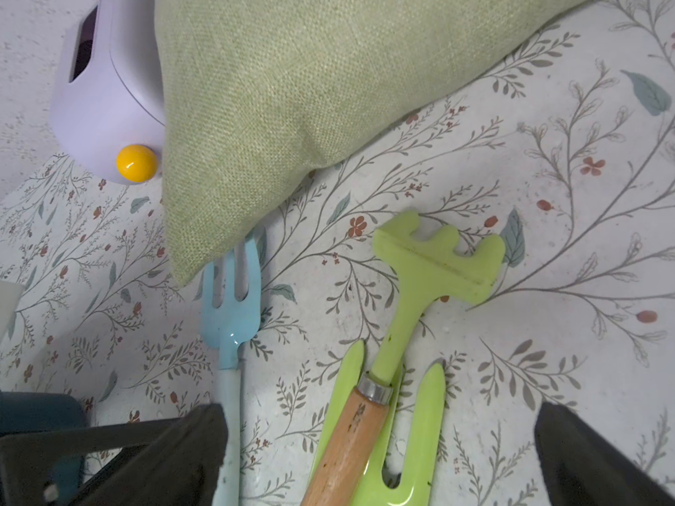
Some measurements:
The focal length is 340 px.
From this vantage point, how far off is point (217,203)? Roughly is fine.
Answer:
20 cm.
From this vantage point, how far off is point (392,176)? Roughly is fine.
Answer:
25 cm.
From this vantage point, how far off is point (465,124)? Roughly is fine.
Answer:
22 cm.
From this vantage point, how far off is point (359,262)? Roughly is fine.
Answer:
24 cm.
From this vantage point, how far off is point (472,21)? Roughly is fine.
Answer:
15 cm.
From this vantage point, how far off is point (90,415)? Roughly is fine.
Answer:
35 cm.
